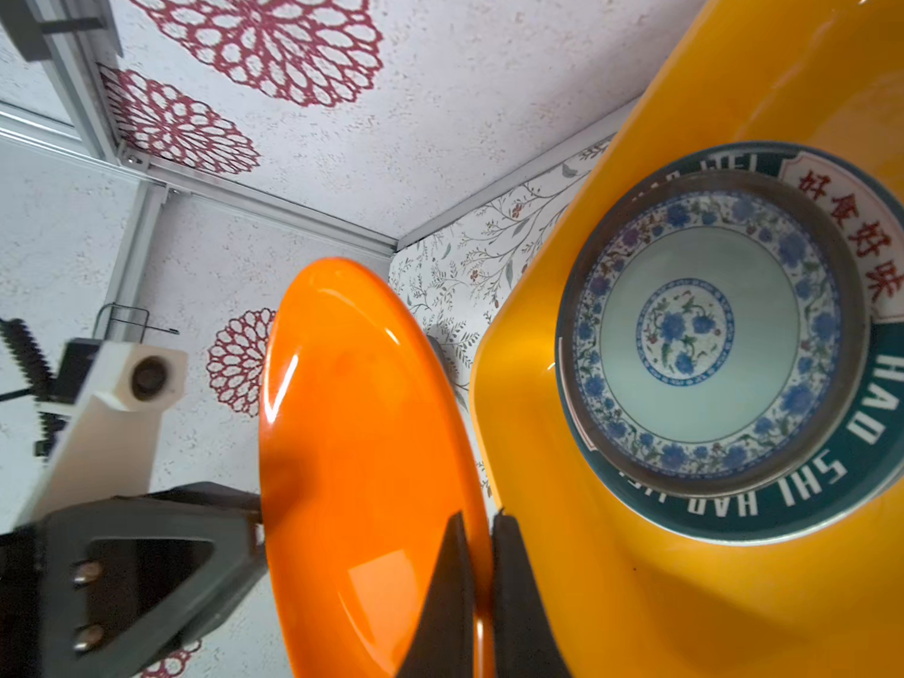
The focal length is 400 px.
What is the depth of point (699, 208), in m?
0.211
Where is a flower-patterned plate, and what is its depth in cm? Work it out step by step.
Location: (712, 334)
Endpoints: (708, 171), (717, 495)
Span in the image = √((717 - 708)² + (495 - 171)²) = 324 px
Real span ≈ 14.7 cm
Depth = focal length × real span / span in the image = 400 × 14.7 / 324 = 18.1 cm
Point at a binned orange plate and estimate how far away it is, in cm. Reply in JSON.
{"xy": [367, 471], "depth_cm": 14.8}
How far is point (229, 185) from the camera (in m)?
0.632
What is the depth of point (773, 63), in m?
0.224
